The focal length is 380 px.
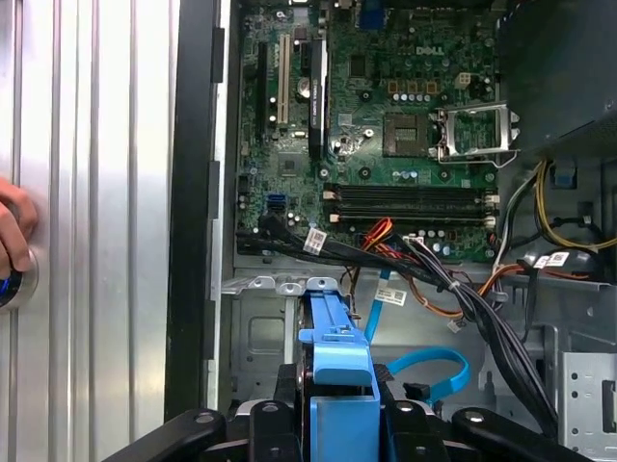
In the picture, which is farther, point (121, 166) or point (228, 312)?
point (121, 166)

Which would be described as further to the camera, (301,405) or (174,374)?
(174,374)

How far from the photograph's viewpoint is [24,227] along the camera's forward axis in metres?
0.366

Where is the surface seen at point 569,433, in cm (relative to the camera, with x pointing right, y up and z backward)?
(14.6, -11.0, -21.0)

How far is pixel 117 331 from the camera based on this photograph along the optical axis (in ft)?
1.234

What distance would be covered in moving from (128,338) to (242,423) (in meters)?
0.312

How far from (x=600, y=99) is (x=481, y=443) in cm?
24.6

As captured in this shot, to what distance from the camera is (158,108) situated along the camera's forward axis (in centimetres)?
38.5

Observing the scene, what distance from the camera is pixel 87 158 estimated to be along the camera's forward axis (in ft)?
1.252

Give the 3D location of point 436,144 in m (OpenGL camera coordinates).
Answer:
(0.122, 0.085, -0.358)

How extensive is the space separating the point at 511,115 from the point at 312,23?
0.671 ft

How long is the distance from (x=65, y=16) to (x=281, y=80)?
243 mm

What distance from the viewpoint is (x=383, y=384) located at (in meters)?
0.130

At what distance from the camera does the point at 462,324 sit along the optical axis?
363 mm

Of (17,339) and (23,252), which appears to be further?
(17,339)

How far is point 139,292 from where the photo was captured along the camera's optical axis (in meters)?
0.378

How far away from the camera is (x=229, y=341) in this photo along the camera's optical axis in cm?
36.3
